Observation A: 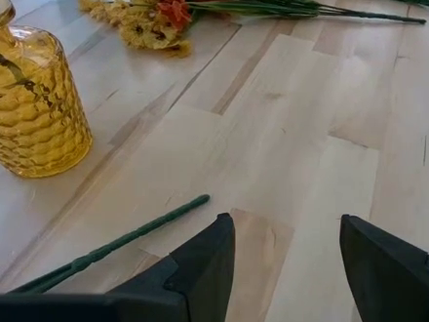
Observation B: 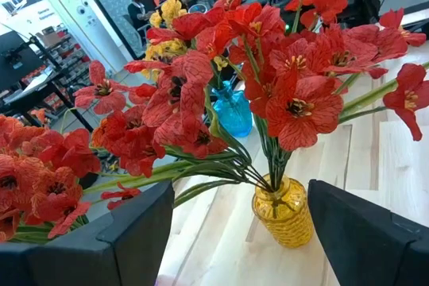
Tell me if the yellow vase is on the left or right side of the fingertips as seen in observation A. Left
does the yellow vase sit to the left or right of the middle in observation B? Right
